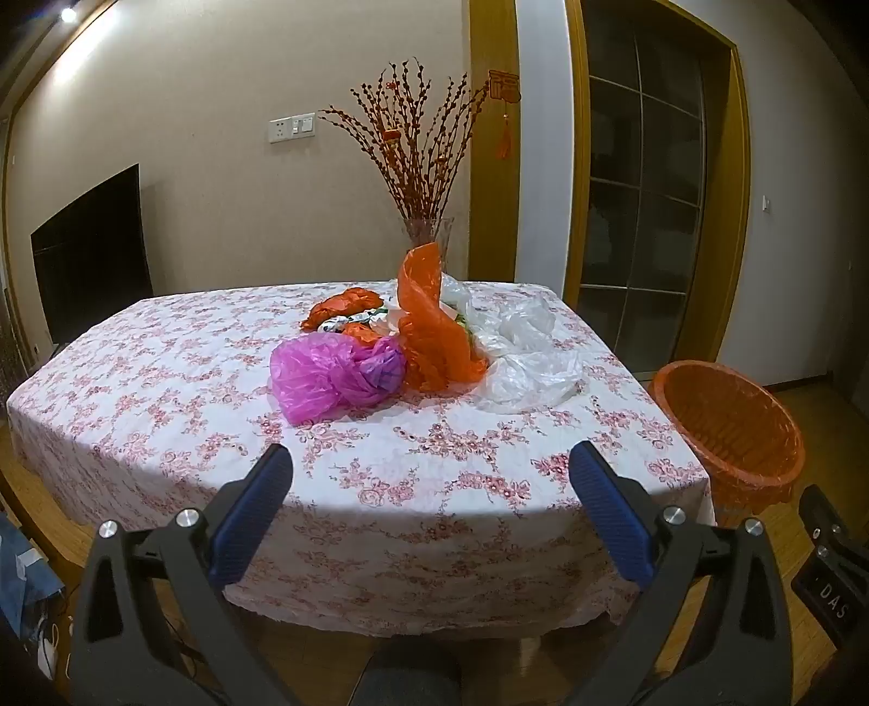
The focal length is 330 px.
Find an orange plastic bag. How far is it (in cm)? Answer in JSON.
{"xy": [435, 346], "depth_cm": 33.4}
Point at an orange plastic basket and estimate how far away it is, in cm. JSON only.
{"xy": [713, 415], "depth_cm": 41.9}
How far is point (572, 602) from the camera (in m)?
0.32
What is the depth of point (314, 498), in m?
0.22
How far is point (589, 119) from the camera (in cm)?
83.1
